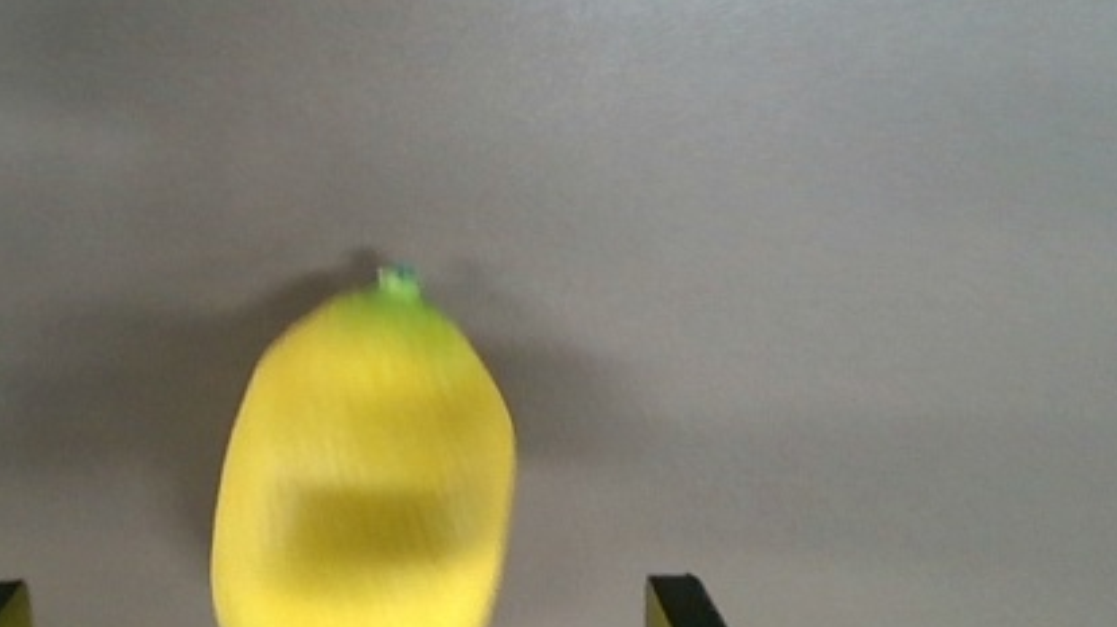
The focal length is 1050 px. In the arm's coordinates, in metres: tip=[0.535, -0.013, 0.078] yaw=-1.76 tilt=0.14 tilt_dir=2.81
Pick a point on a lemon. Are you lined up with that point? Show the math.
Lemon: pixel (364, 504)
Where the gripper would land: (350, 519)
Offset right in the picture ≈ 0.003 m
Offset up in the picture ≈ 0.003 m
Picture right, in the arm's axes = (cos(yaw), sin(yaw)) = (cos(-1.76), sin(-1.76)) = (-0.188, -0.982)
Picture up, in the arm's axes = (-sin(yaw), cos(yaw)) = (0.982, -0.188)
Move = offset right × picture right + offset up × picture up = 0.003 × (-0.188, -0.982) + 0.003 × (0.982, -0.188) = (0.002, -0.004) m
New position = tip + move = (0.535, -0.013) + (0.002, -0.004) = (0.537, -0.017) m
Length of the move = √(0.002² + (-0.004)²) = 0.004 m
Lined up (within 0.02 m)? 0.004 < 0.02, so yes
